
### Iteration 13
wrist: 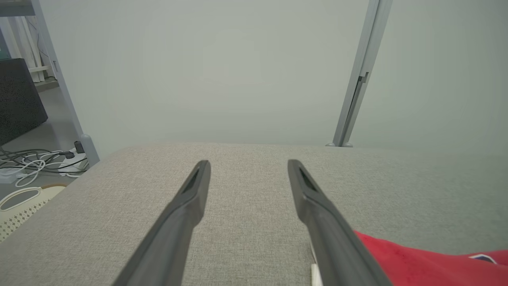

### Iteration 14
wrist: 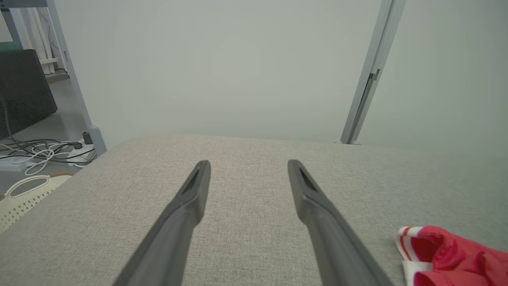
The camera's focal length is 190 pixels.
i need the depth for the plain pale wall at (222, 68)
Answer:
The estimated depth of the plain pale wall at (222, 68) from the camera is 624mm.
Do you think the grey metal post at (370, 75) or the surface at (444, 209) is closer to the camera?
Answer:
Out of the grey metal post at (370, 75) and the surface at (444, 209), closest to the camera is the surface at (444, 209).
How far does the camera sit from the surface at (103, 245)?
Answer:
The range from the camera to the surface at (103, 245) is 196mm.
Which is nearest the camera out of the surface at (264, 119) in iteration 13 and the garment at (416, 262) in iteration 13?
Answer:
Between the surface at (264, 119) in iteration 13 and the garment at (416, 262) in iteration 13, the one more in the foreground is the garment at (416, 262) in iteration 13.
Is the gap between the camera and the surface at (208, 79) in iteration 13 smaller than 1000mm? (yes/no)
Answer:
yes
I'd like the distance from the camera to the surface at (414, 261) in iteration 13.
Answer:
The z-distance from the camera to the surface at (414, 261) in iteration 13 is 195mm.
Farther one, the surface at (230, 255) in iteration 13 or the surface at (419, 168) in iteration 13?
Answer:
Of the surface at (230, 255) in iteration 13 and the surface at (419, 168) in iteration 13, the one farther from the camera is the surface at (419, 168) in iteration 13.
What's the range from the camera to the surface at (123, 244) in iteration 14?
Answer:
The estimated depth of the surface at (123, 244) in iteration 14 from the camera is 197mm.
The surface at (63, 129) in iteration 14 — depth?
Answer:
Looking through the camera, the surface at (63, 129) in iteration 14 is about 1216mm away.
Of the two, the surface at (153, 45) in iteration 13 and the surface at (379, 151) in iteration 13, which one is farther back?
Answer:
Ranking the surface at (153, 45) in iteration 13 and the surface at (379, 151) in iteration 13 by depth, the farther comes out as the surface at (153, 45) in iteration 13.
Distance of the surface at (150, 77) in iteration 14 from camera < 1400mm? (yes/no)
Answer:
yes
